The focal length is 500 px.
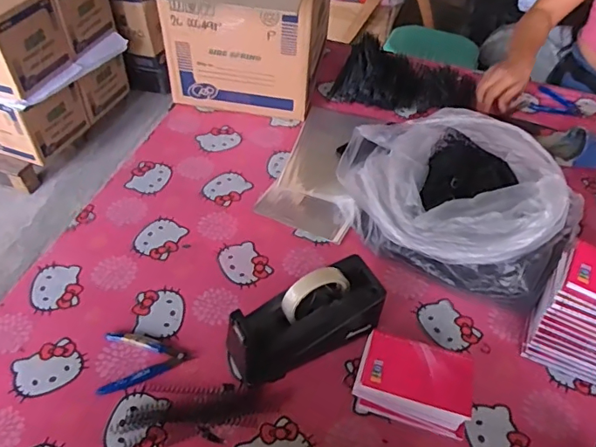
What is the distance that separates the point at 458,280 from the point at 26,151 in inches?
75.76

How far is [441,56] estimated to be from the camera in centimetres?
196.4

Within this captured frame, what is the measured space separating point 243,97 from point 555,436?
807 millimetres

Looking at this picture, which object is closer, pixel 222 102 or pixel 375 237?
pixel 375 237

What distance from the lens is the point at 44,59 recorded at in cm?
198.6

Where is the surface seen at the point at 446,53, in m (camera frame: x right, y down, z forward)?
(0.584, -0.668, 1.962)

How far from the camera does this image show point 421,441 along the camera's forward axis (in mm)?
614

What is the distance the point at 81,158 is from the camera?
238.6cm

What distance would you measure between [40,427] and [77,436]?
4.9cm

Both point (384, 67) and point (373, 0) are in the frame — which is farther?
point (373, 0)

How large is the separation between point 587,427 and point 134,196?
2.526 ft

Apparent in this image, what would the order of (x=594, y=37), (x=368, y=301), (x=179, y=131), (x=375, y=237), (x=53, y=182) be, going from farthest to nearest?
1. (x=53, y=182)
2. (x=594, y=37)
3. (x=179, y=131)
4. (x=375, y=237)
5. (x=368, y=301)

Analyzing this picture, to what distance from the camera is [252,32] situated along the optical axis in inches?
36.47

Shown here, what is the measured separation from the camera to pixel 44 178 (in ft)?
7.632

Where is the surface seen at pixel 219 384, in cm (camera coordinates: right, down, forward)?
(-10.2, 21.0, 65.1)

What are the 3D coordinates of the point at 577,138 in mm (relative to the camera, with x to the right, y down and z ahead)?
(555, -169, 991)

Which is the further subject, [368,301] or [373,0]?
[373,0]

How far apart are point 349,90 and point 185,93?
1.141 ft

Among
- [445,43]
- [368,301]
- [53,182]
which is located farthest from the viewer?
[53,182]

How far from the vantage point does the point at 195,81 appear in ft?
3.357

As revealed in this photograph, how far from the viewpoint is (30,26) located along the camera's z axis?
1878mm

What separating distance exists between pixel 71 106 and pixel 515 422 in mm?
2145

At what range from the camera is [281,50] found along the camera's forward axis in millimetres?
940
